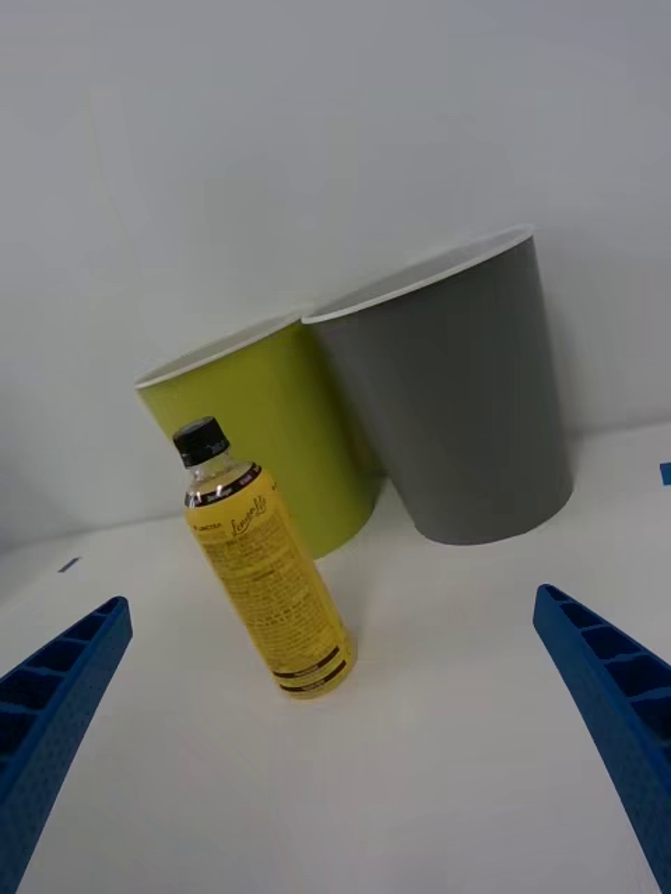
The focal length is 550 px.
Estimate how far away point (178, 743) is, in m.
0.40
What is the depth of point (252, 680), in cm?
42.9
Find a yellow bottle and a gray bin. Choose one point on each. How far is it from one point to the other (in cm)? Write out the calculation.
Yellow bottle: at (264, 572), depth ≈ 35.0 cm
Gray bin: at (463, 405), depth ≈ 41.9 cm
Gap in the image plane ≈ 18.1 cm
Depth gap = 41.9 − 35.0 = 6.9 cm
Distance = √(gap in the image plane² + depth gap²) = √(18.1² + 6.9²) = 19.4 cm
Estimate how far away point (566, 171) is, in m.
0.48
